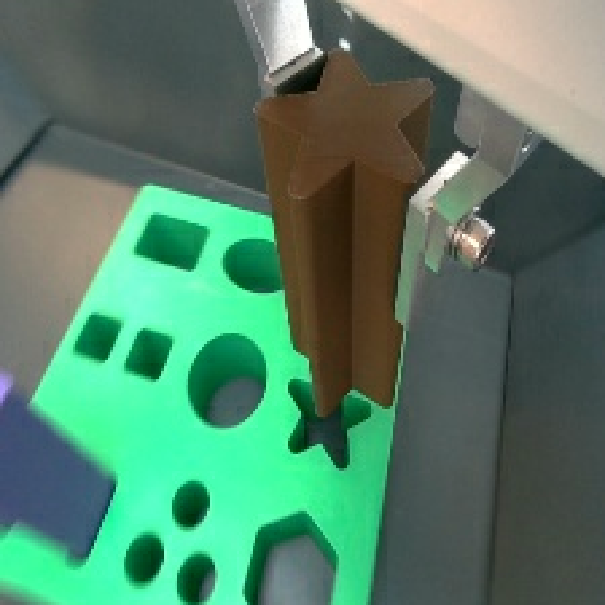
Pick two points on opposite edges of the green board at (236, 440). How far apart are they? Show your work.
Actual size: about 22.4 cm
Edge pixels: (39, 393), (382, 476)
Size in pixels = sqrt((382 - 39)^2 + (476 - 393)^2) = 353 px
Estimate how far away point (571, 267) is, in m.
0.335
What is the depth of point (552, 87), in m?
0.068
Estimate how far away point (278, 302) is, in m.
0.306
